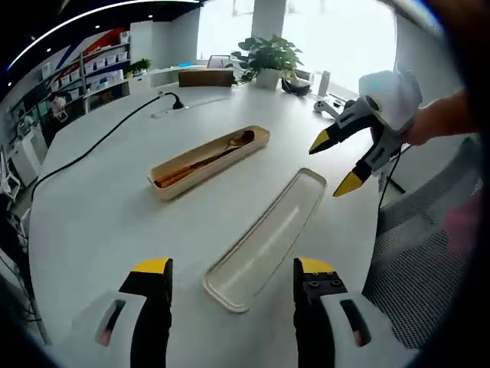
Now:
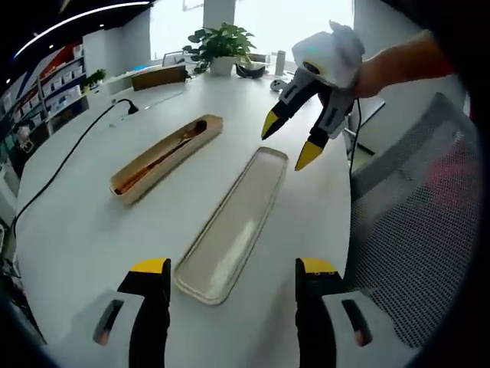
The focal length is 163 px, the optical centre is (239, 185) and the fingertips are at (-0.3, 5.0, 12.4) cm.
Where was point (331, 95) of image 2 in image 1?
[383, 134]
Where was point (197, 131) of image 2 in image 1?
[244, 141]
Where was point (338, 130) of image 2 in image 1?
[381, 169]
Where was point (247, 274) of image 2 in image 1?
[274, 287]
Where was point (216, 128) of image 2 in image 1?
[262, 141]
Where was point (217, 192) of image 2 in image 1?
[257, 205]
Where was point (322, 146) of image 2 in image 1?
[363, 179]
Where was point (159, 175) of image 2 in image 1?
[202, 177]
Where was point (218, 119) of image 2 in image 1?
[265, 133]
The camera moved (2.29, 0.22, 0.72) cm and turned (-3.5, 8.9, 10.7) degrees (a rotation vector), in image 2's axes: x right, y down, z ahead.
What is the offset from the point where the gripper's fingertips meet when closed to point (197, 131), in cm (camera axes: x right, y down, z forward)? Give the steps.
In image 1: (244, 141)
Lens distortion: too large to triangulate
Depth by eye ≈ 28.1 cm
Right of the camera ≈ -7.8 cm
Down from the camera ≈ -10.0 cm
Offset = (right, down, depth) − fingertips = (-7.8, -10.0, 28.1) − (-0.3, 5.0, 12.4) = (-7.5, -15.0, 15.7) cm
Is that point where the fingertips would close? no
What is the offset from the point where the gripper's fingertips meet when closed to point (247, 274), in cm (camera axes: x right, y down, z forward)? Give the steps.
In image 1: (274, 287)
Lens distortion: too large to triangulate
Depth by eye ≈ 14.0 cm
Right of the camera ≈ 0.8 cm
Down from the camera ≈ 8.5 cm
Offset = (right, down, depth) − fingertips = (0.8, 8.5, 14.0) − (-0.3, 5.0, 12.4) = (1.1, 3.5, 1.6) cm
Is that point where the fingertips would close? no
